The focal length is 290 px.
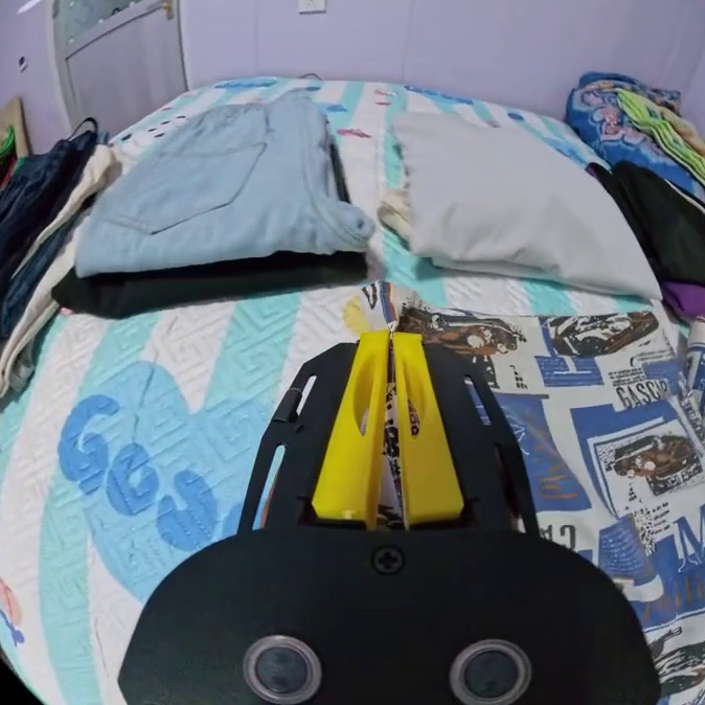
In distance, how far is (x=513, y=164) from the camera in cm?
27.1

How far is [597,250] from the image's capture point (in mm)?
238

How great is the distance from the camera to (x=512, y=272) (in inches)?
10.64

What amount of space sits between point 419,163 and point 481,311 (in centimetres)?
18.4

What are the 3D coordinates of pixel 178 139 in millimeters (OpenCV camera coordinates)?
(-261, -291, 316)

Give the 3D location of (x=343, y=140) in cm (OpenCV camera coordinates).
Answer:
(-2.7, -37.1, 44.2)

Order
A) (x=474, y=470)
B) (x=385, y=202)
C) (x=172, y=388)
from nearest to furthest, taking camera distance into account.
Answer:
(x=474, y=470)
(x=172, y=388)
(x=385, y=202)

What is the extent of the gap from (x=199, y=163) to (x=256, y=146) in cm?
7.2

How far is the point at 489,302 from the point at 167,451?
30.8 centimetres

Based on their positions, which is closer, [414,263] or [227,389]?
[227,389]

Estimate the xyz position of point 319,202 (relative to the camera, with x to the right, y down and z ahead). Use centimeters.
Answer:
(-2.9, -11.7, 21.4)

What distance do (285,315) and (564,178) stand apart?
0.358 metres

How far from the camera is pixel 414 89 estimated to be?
71.9cm

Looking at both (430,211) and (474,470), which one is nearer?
(474,470)

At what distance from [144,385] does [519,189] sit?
1.301 feet

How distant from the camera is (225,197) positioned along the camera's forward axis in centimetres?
24.0

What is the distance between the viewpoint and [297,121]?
31.4 centimetres

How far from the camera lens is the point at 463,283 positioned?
0.276 m

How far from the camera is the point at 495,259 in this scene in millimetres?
251

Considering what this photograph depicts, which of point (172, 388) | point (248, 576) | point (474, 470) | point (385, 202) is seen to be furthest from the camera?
point (385, 202)

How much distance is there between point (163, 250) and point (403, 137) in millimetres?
337

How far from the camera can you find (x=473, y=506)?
0.201 feet
